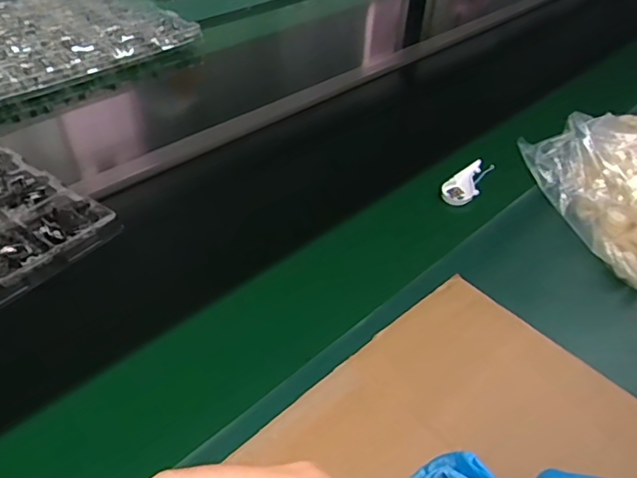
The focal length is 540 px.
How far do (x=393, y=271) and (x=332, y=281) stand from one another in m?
0.18

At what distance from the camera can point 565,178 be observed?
64.9cm

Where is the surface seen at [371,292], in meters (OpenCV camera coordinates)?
(0.126, 0.126, 1.267)

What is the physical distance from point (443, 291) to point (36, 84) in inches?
32.28

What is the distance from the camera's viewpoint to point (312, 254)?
134.5 cm

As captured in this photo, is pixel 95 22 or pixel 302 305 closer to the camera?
pixel 95 22

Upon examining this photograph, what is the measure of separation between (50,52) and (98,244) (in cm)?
58.3

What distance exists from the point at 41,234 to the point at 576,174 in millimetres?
657

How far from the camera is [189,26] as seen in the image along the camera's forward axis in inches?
45.11

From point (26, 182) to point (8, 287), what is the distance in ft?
0.67

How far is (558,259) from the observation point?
0.66 metres

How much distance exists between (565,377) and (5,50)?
1121 mm

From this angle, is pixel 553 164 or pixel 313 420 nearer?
pixel 313 420

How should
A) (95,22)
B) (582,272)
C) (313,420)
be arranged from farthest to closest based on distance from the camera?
(95,22), (582,272), (313,420)

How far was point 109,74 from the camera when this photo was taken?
3.503 feet

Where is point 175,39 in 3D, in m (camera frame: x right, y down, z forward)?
(-0.301, -0.421, 1.133)

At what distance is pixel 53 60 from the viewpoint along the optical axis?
40.44 inches

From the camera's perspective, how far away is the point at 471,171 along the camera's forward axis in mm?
790

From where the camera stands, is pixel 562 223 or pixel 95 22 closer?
pixel 562 223

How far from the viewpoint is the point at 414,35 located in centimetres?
173.6

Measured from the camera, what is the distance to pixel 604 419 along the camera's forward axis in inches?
20.66

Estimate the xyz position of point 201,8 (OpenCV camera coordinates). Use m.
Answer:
(-0.284, -0.562, 1.305)

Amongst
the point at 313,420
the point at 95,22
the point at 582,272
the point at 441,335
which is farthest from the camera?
the point at 95,22
